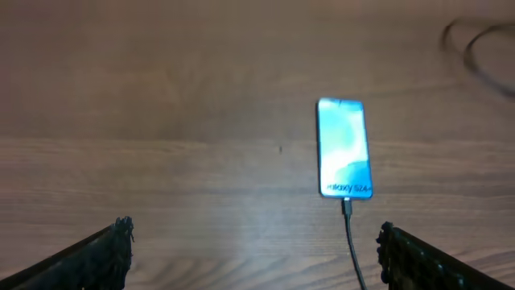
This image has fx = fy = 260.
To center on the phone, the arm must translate right.
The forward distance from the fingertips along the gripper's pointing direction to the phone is 10.2 in.
